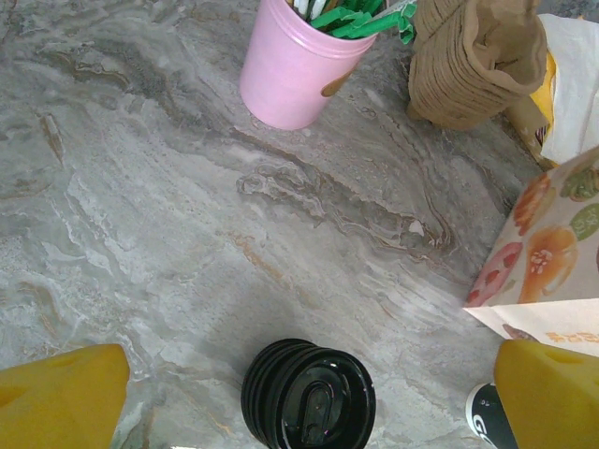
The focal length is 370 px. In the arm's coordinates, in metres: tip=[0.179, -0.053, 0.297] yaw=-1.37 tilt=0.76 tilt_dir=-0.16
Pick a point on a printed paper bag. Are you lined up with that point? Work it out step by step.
Printed paper bag: at (535, 290)
Going straight down, the gripper lands at: (214, 331)
Gap right in the image ≈ 0.288 m
Gap up in the image ≈ 0.037 m
Image right, in the arm's axes = (cos(yaw), sin(yaw)) = (cos(-1.37), sin(-1.37)) = (0.199, -0.980)
Image up, in the arm's axes = (-sin(yaw), cos(yaw)) = (0.980, 0.199)
Move = gap right × image right + gap up × image up = 0.288 × (0.199, -0.980) + 0.037 × (0.980, 0.199) = (0.094, -0.275) m
New position = tip + move = (0.179, -0.053) + (0.094, -0.275) = (0.273, -0.328) m
Distance to move = √(0.094² + (-0.275)²) = 0.291 m
Lined up (within 0.02 m)? 0.291 ≥ 0.02, so no
